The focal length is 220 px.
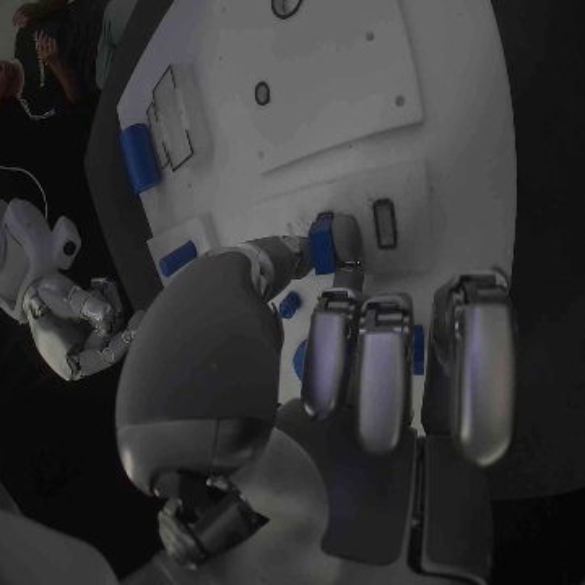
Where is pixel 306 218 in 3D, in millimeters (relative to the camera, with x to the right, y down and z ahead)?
(9, -39, 140)

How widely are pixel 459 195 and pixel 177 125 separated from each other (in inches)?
8.15

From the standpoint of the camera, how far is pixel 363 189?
0.375 ft

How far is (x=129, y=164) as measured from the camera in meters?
0.185

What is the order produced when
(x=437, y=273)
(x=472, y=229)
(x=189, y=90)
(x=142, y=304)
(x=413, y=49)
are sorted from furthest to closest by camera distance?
1. (x=142, y=304)
2. (x=189, y=90)
3. (x=437, y=273)
4. (x=472, y=229)
5. (x=413, y=49)

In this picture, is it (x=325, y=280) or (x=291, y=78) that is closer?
(x=291, y=78)

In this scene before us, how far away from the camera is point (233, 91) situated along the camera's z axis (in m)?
0.128

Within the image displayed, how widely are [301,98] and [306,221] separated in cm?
6.2

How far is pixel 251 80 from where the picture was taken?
0.116 metres

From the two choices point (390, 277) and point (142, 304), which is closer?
point (390, 277)

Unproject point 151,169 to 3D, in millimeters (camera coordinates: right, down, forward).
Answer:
(-153, -104, 196)

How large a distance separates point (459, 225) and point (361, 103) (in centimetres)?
7.6

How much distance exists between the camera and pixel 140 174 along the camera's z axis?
0.621 feet

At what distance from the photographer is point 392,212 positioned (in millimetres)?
111

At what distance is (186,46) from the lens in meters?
0.131

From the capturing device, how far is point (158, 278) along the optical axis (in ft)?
1.120

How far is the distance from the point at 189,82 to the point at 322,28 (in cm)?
11.8
